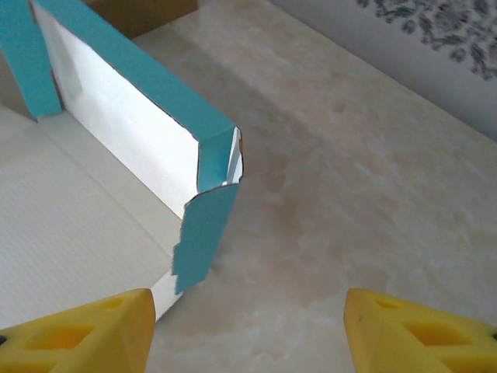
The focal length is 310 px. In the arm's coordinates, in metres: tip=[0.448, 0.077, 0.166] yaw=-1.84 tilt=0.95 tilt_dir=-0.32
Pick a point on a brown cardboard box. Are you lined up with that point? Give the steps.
Brown cardboard box: pixel (133, 17)
Where the gripper would land if it went straight down: (234, 333)
Gap right in the image ≈ -0.115 m
Gap up in the image ≈ 0.303 m
Image right, in the arm's axes = (cos(yaw), sin(yaw)) = (cos(-1.84), sin(-1.84)) = (-0.266, -0.964)
Image up, in the arm's axes = (-sin(yaw), cos(yaw)) = (0.964, -0.266)
Move = gap right × image right + gap up × image up = -0.115 × (-0.266, -0.964) + 0.303 × (0.964, -0.266) = (0.323, 0.030) m
Goal = tip + move = (0.448, 0.077) + (0.323, 0.030) = (0.771, 0.107) m
Distance to move = √(0.323² + 0.030²) = 0.324 m
Lined up (within 0.02 m)? 0.324 ≥ 0.02, so no
